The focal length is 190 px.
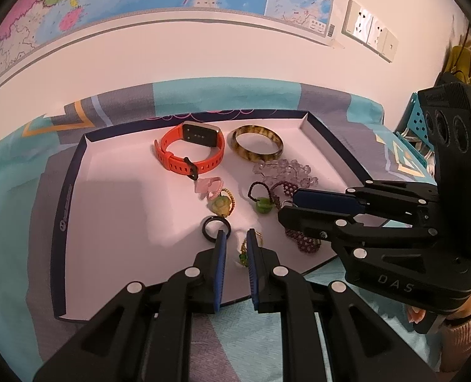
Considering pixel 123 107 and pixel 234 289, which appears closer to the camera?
pixel 234 289

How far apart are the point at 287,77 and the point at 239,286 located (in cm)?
33.7

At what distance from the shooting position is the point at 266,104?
298 mm

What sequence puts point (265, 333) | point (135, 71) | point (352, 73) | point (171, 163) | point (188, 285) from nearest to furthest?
point (188, 285) < point (265, 333) < point (171, 163) < point (135, 71) < point (352, 73)

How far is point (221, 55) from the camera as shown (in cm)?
22.9

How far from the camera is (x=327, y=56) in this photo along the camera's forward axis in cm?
27.4

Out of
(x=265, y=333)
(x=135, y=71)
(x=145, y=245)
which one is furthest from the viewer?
(x=135, y=71)

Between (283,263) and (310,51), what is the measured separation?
350 mm

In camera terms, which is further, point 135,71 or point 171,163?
point 135,71

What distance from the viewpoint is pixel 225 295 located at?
0.382 feet

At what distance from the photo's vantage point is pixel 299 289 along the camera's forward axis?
0.066m

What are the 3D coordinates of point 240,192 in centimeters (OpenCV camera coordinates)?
(0.5, 0.2, 17.3)

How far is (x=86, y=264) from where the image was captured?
0.105 metres

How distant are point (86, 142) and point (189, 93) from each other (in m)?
0.155

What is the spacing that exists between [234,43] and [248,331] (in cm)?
33.5

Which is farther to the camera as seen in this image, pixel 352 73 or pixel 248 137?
pixel 352 73

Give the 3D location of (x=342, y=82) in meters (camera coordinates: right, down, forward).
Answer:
(0.246, -0.248, 0.334)

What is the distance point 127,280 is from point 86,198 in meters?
0.092

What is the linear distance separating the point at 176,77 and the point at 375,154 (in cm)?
35.7

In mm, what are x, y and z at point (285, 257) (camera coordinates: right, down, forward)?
(39, 53, 140)

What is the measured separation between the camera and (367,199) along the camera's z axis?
0.122 metres

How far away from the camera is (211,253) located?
0.097 m

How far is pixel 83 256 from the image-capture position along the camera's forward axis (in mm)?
108
